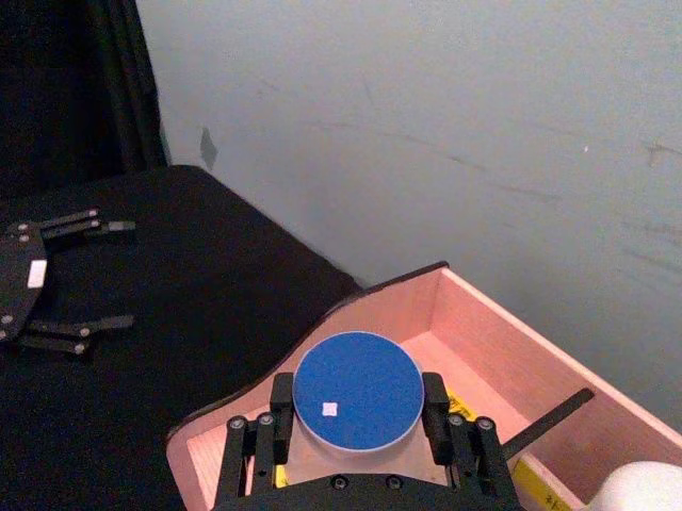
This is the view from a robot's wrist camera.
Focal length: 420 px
Input: the spot at pixel [477, 215] vs the watermelon frost seen at [359, 391], which is further away
Answer in JSON.
Output: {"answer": "spot at pixel [477, 215]"}
Input: Tell me which of the spot at pixel [401, 223] and the spot at pixel [485, 443] is more distant from the lens. Answer in JSON.
Output: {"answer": "spot at pixel [401, 223]"}
Input: Of the spot at pixel [363, 435] and the spot at pixel [427, 359], which sits deeper in the scene? Answer in JSON.
Output: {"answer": "spot at pixel [427, 359]"}
Input: What's the distance from my viewpoint to the spot at pixel [172, 233] (cm)? Answer in JSON.
Output: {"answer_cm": 56.5}
Input: Camera-to-spot at pixel [454, 215] range (cm)? Answer in JSON.
Output: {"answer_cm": 34.2}
Input: Based on this photo, what's the distance between the watermelon frost seen at [359, 391] and the spot at pixel [363, 435] (cm)? Answer in JSON.
Output: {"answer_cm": 1.5}
